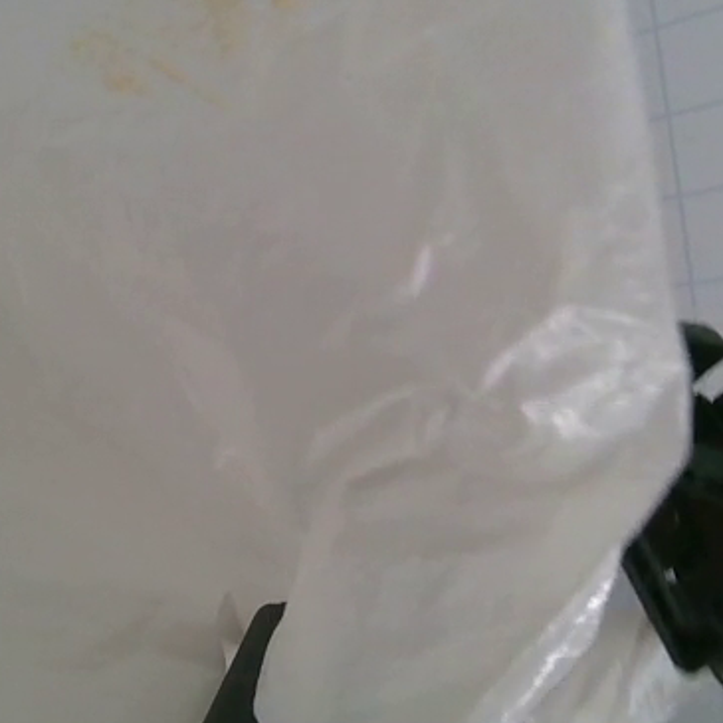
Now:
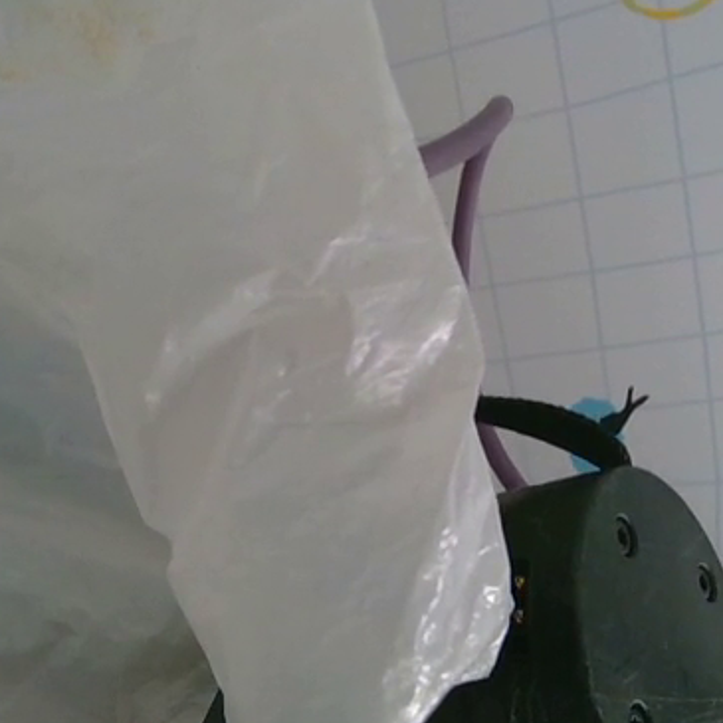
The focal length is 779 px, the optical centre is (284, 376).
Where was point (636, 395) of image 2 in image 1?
out of view
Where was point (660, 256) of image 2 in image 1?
out of view
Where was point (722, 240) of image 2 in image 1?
out of view
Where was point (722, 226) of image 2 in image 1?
out of view
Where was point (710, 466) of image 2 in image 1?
out of view
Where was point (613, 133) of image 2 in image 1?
out of view
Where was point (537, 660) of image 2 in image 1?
on the gripper
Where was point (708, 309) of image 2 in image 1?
out of view
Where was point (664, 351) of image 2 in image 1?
out of view
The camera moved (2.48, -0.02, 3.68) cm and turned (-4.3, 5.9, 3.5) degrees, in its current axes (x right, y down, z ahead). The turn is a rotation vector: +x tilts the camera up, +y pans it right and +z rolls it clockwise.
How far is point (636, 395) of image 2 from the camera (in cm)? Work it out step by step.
In image 1: out of view, so can't triangulate
Depth ~ 69.1 cm
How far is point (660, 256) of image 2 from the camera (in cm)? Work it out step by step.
In image 1: out of view, so can't triangulate
Depth ~ 65.3 cm
